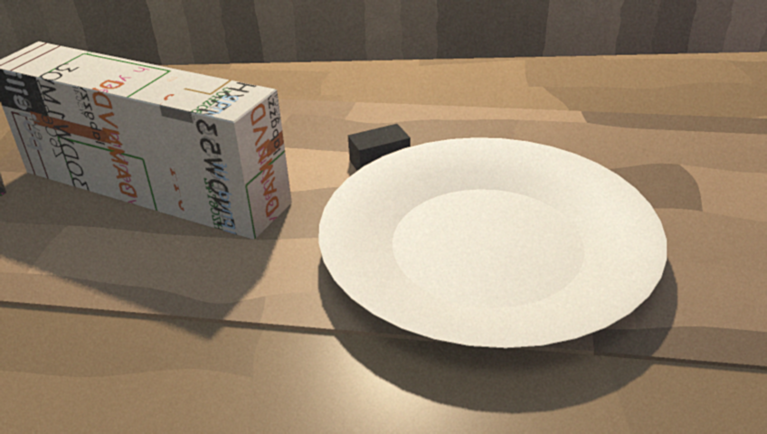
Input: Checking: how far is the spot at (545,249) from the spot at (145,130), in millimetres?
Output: 248 millimeters
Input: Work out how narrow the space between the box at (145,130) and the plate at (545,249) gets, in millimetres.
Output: 34 millimeters
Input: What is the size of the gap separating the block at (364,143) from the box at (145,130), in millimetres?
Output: 54 millimeters
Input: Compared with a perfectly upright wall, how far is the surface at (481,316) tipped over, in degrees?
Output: 69°
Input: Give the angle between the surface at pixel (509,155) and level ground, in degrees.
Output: 19°
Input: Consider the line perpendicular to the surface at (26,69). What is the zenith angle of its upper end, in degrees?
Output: 1°
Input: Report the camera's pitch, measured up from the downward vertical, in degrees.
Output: 54°
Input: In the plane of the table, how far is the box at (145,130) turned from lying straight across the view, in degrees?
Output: 26°
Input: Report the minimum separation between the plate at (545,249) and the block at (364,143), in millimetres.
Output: 7 millimeters
